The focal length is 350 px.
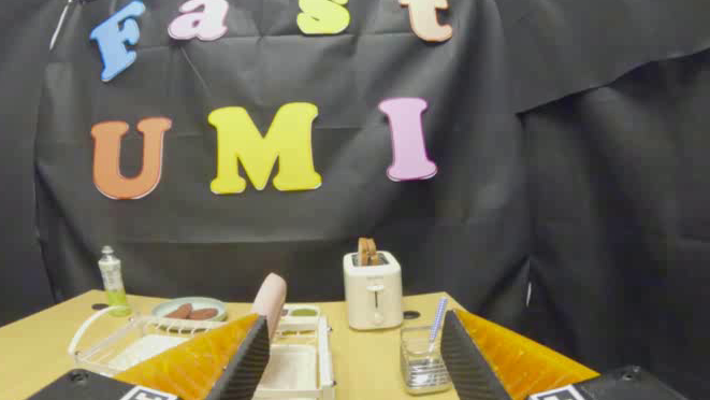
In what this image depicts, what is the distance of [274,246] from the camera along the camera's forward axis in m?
1.03

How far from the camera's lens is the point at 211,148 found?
1.00 m

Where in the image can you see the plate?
[270,301]

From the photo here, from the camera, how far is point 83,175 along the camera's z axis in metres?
0.91

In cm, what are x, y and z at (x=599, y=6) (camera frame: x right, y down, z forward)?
(65.7, -57.7, 59.5)

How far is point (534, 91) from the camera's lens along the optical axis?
3.234 feet

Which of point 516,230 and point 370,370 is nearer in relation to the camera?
point 370,370

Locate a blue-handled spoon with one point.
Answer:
(437, 317)

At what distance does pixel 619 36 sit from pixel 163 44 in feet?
4.62

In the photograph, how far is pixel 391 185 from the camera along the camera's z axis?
1.07 meters

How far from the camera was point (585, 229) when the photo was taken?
0.82m

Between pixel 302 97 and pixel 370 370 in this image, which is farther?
pixel 302 97

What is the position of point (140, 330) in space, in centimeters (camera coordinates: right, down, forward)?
(-45.7, 32.7, 58.3)

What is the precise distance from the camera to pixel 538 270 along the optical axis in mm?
1029

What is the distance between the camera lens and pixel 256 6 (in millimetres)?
1015

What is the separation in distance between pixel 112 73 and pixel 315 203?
916 mm

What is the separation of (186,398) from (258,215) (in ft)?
3.21

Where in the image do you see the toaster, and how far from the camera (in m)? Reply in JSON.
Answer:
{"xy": [374, 291], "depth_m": 0.717}

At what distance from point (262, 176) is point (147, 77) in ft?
1.91

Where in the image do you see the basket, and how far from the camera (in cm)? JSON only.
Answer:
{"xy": [423, 362], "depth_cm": 44.4}

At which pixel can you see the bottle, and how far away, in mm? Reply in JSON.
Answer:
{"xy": [113, 282], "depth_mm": 682}

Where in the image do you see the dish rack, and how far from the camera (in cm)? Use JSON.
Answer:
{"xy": [295, 373], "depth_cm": 51.0}

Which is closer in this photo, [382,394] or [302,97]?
[382,394]
